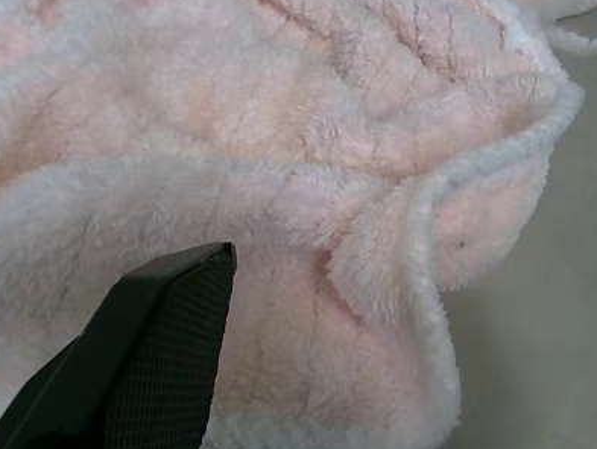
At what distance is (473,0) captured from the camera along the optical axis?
22.8 cm

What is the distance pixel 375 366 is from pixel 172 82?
4.41 inches

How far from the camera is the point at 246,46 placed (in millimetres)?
215

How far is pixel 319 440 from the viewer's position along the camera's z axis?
137 mm

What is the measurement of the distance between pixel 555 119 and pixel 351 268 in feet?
0.219

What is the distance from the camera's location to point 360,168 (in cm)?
17.4

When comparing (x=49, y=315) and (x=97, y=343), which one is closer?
(x=97, y=343)

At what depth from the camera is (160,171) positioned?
15.6 centimetres

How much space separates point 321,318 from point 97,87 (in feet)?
0.330

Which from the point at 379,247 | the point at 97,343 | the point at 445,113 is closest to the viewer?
the point at 97,343

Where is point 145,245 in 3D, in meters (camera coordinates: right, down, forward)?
(-0.036, 0.005, 0.149)

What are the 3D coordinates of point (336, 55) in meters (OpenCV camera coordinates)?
(0.014, -0.062, 0.220)

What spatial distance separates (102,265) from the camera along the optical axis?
0.148 meters

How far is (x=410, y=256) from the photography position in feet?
0.404

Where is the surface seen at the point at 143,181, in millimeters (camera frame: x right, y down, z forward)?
(-38, -11, 154)

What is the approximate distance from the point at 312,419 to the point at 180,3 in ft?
0.527

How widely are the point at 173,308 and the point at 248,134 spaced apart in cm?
11.4

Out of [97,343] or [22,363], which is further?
[22,363]

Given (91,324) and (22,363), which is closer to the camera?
(91,324)

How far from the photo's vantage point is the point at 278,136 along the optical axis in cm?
18.9

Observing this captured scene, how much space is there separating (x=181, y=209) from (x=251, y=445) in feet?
0.189

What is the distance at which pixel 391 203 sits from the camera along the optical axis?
0.439ft

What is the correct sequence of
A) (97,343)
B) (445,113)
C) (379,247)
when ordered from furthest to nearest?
1. (445,113)
2. (379,247)
3. (97,343)
